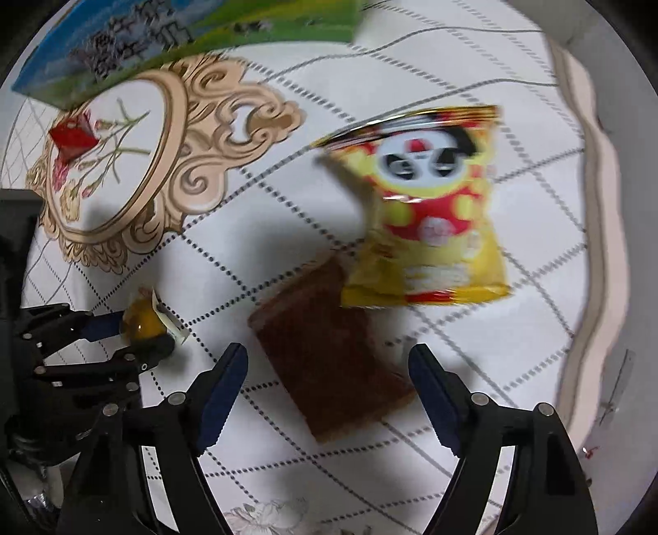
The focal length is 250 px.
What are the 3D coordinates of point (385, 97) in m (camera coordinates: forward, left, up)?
(0.112, -0.032, 0.099)

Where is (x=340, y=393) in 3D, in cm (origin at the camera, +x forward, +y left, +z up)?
(13.0, -0.7, -6.4)

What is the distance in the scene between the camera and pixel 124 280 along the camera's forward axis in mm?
153

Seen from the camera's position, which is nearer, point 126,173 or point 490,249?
point 490,249

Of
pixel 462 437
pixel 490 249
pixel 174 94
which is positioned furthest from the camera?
pixel 174 94

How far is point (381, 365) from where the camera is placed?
126 millimetres

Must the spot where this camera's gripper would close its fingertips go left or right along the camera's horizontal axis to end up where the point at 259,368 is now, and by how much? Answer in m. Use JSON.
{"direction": "left", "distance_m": 0.041}

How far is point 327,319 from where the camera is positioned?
131mm

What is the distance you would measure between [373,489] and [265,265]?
164 millimetres

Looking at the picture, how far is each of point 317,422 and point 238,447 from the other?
64 millimetres

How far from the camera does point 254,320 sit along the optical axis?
0.140 meters

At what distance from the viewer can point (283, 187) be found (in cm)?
13.0

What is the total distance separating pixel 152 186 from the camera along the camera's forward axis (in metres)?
0.139

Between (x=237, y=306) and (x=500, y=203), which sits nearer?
(x=500, y=203)

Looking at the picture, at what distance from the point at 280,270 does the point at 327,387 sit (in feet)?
0.228

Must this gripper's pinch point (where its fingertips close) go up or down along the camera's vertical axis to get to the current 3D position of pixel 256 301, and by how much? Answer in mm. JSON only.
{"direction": "up", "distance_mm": 23}

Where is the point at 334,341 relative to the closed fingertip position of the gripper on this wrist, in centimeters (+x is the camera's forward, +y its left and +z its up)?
(0.1, -0.3, 0.3)

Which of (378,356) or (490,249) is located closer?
(490,249)

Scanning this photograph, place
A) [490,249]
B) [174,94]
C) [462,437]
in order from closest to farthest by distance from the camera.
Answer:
[462,437] < [490,249] < [174,94]

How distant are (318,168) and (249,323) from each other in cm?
9.4

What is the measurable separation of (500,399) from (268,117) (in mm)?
217

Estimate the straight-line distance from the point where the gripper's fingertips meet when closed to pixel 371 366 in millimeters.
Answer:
24

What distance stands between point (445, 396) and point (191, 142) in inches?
7.43

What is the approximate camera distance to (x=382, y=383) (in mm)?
127

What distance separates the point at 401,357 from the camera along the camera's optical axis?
124mm

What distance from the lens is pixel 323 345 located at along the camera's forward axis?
0.132 metres

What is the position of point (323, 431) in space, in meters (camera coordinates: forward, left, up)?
(0.132, 0.003, -0.091)
